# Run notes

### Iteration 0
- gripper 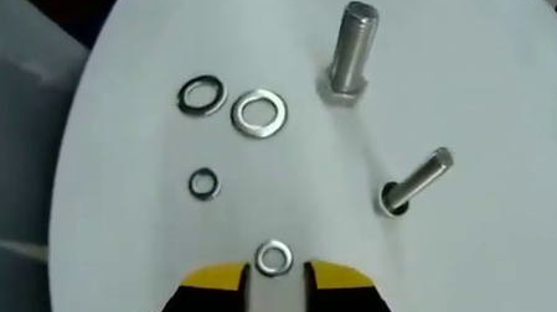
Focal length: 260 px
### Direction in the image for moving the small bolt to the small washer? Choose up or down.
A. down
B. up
A


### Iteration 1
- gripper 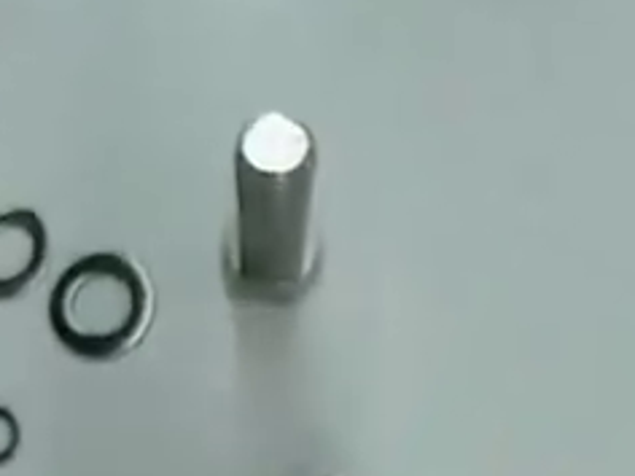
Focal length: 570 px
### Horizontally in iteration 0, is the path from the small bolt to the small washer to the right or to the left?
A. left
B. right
A

